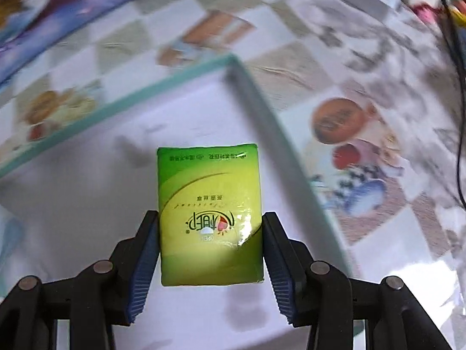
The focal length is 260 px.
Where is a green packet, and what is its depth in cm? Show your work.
Location: (209, 189)
Edges: (160, 217), (261, 213)
Span in pixels = sqrt((261 - 160)^2 + (217 - 213)^2) = 101 px
Real span ≈ 4.3 cm
Depth = focal length * real span / span in pixels = 260 * 4.3 / 101 = 11.1 cm
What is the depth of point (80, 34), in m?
0.29
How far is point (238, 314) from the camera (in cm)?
15.9
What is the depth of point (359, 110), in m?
0.20
